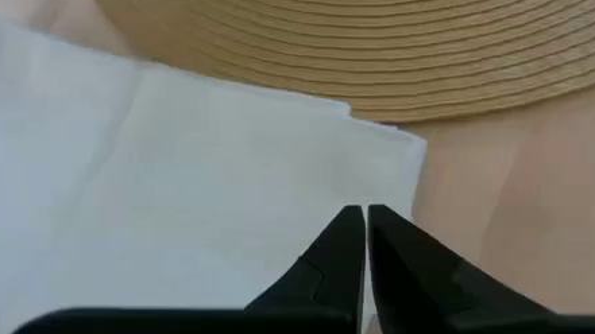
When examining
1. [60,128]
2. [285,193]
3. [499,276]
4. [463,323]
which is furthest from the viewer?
[60,128]

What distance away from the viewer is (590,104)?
14.8cm

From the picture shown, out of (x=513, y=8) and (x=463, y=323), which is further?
(x=513, y=8)

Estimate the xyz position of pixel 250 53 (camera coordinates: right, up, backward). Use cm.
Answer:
(-2.0, 4.8, -18.4)

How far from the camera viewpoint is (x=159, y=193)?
0.175m

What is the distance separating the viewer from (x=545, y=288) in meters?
0.136

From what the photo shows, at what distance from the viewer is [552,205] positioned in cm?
14.2

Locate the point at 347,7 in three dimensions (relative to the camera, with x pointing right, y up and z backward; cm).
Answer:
(2.1, 6.7, -18.0)

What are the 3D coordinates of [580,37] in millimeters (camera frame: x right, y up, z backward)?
(105, 48, -155)

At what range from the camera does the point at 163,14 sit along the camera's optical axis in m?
0.200

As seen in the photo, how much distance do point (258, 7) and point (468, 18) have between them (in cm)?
8.8

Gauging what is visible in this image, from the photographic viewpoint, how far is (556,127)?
148 millimetres

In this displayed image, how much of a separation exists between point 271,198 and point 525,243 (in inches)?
3.48

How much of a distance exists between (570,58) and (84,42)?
0.207 metres

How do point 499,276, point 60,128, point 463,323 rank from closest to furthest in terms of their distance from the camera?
point 463,323, point 499,276, point 60,128

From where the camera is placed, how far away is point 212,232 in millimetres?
166

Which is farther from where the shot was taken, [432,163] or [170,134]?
[170,134]

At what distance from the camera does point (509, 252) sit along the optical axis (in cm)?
14.1

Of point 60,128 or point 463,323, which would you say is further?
point 60,128

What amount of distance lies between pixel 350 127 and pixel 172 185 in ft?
0.241

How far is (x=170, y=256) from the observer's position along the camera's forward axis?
16.7cm

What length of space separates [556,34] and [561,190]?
6.0 centimetres

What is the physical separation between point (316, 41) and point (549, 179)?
0.102m
